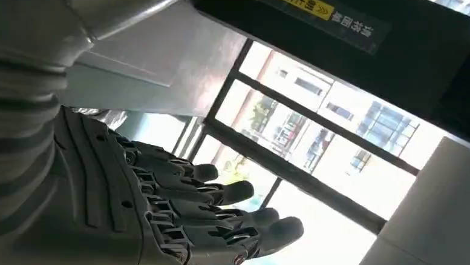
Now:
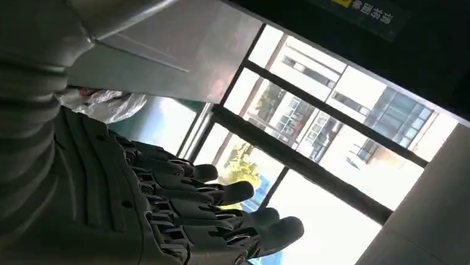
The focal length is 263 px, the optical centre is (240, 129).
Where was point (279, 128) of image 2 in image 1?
[273, 138]
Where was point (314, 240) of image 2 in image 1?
[309, 252]
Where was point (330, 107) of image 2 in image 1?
[321, 117]
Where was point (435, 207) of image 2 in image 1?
[429, 215]
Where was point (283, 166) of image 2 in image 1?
[276, 177]
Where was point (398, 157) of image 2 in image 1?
[391, 166]
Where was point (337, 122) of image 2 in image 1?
[329, 132]
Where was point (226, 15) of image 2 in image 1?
[209, 29]
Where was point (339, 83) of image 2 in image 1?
[329, 93]
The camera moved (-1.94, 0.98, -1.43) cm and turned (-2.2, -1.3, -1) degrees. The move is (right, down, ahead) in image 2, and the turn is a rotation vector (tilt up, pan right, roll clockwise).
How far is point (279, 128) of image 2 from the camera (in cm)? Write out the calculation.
Match in image 1: (273, 138)
Lens distortion: small
Without the rotation = (273, 138) rotated by (2.2, 1.3, 1) degrees = (279, 129)
Shift in y = 129 − 128 = 1 px, too small to triangulate
Depth by eye ≈ 261.6 cm
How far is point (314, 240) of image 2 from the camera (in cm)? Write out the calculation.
Match in image 1: (309, 252)
Lens distortion: small
Without the rotation = (309, 252) rotated by (2.2, 1.3, 1) degrees = (312, 242)
Shift in x = 312 − 314 = -2 px, too small to triangulate
Depth by eye ≈ 250.3 cm
